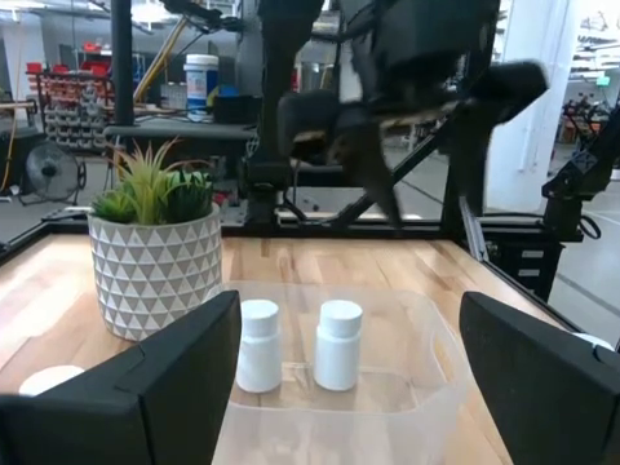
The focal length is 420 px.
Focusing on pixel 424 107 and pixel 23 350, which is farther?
pixel 23 350

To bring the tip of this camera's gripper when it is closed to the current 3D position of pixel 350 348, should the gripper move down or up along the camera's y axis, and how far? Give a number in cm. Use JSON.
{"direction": "down", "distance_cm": 8.4}

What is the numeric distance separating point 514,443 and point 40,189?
4.475 metres

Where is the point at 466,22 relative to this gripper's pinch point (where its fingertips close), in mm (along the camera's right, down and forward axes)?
(76, -137, 122)

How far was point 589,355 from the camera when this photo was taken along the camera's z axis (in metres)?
0.070

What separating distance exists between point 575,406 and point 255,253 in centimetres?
65.5

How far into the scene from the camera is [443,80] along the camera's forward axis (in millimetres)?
281

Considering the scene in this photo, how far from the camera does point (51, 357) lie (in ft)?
1.350

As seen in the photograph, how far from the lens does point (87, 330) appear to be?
1.508 ft

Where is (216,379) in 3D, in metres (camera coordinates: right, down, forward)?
(-0.019, 0.030, 0.086)

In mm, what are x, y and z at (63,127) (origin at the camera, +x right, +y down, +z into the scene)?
(-2276, -974, 3873)

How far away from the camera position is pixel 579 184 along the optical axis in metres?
0.872

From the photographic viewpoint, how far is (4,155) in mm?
3793

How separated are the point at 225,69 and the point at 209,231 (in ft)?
3.941

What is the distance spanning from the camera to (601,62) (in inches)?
162.55

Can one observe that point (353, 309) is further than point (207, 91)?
No

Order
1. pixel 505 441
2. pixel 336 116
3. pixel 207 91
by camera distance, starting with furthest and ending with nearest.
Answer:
pixel 207 91
pixel 336 116
pixel 505 441

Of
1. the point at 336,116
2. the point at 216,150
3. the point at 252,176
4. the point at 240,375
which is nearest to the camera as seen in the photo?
the point at 336,116

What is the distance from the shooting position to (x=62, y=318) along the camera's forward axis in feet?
1.577

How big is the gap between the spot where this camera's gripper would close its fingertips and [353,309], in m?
0.288

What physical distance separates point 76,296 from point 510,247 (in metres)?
0.917

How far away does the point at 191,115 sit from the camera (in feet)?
4.811

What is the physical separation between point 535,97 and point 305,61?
1.268 feet

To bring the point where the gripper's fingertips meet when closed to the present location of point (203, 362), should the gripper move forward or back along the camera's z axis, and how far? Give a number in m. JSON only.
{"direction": "back", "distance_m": 0.030}

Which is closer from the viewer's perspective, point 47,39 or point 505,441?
point 505,441

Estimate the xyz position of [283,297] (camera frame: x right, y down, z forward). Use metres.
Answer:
(-0.026, 0.063, 0.404)
